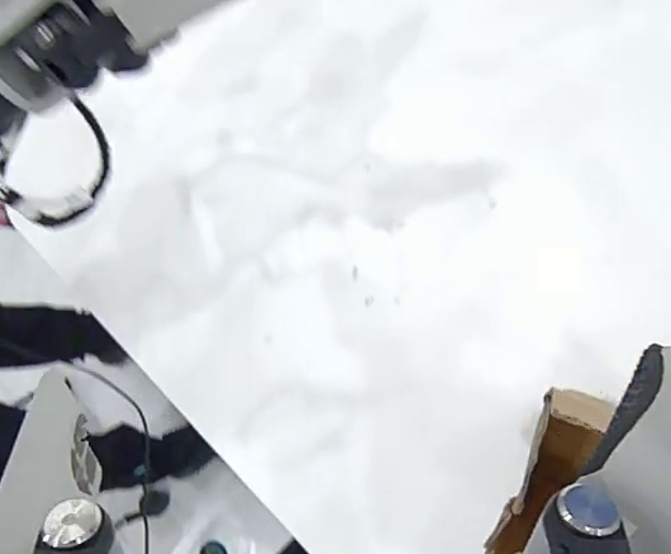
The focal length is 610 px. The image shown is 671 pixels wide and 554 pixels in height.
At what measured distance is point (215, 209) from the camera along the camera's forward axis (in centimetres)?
44.7

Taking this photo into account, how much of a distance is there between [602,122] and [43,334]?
90.9cm

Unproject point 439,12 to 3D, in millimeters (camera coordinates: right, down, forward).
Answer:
(59, -157, 380)

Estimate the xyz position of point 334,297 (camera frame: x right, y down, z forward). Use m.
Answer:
(-0.006, 0.015, 0.391)

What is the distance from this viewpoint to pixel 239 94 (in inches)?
17.64

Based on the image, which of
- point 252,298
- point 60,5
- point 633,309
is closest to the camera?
point 60,5

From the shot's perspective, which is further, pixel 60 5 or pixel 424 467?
pixel 424 467

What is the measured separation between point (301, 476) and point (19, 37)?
0.282 metres

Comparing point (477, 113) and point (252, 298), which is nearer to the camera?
point (477, 113)

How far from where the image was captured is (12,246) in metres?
1.481

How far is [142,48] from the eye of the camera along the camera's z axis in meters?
0.216

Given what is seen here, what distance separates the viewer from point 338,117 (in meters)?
0.407

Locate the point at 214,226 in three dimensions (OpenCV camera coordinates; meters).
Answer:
(-0.092, -0.034, 0.445)

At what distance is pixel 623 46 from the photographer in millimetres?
326

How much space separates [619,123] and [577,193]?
0.135ft

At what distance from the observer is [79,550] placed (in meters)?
0.078

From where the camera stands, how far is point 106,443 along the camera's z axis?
2.957ft

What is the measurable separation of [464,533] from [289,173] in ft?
0.835

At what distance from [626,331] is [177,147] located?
33.9cm

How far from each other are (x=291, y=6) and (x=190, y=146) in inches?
4.78

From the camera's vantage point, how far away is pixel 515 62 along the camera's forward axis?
13.92 inches

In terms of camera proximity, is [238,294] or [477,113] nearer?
[477,113]

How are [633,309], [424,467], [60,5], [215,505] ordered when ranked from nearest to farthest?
[60,5] < [633,309] < [424,467] < [215,505]
